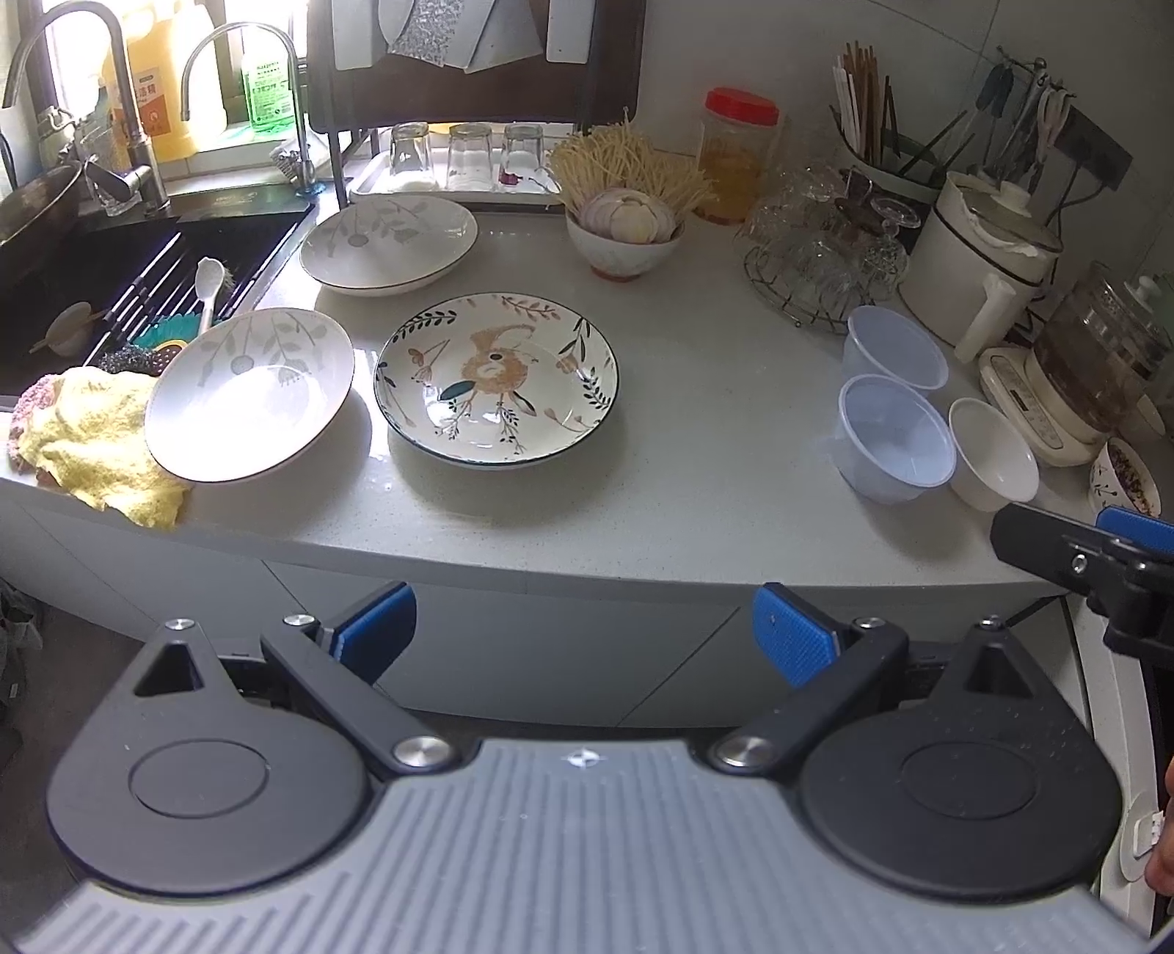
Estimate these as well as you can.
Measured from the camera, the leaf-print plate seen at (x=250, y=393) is 39 cm away.
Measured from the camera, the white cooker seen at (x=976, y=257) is 47 cm away.
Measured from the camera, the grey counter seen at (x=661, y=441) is 42 cm away.
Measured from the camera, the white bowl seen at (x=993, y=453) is 44 cm away.
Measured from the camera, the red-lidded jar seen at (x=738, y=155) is 58 cm away.
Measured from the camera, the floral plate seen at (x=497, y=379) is 42 cm away.
